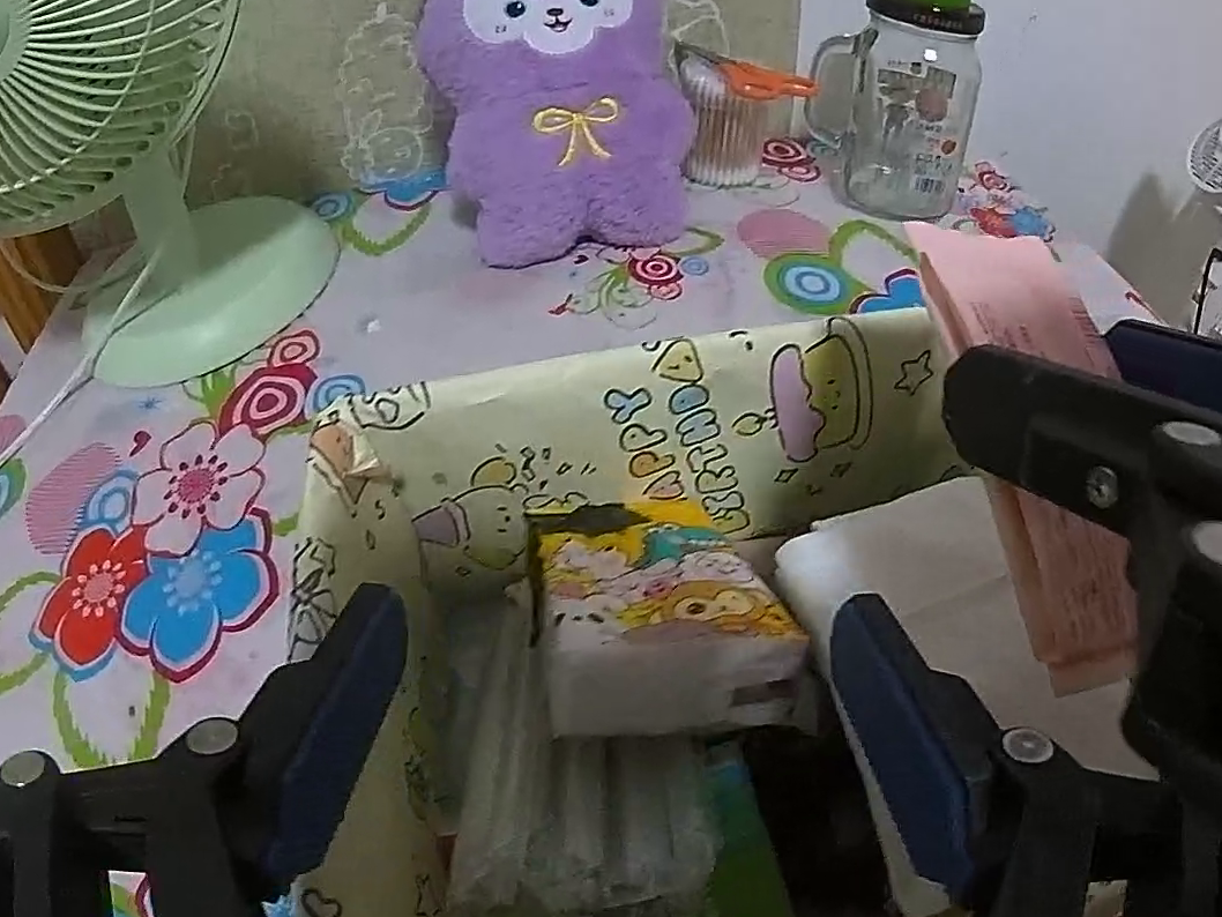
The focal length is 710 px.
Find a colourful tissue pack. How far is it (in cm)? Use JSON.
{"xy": [660, 625], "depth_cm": 13.7}
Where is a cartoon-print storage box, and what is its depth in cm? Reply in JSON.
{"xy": [788, 427], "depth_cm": 19.5}
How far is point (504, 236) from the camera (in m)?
0.366
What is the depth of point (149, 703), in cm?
19.9
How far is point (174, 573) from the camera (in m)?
0.239
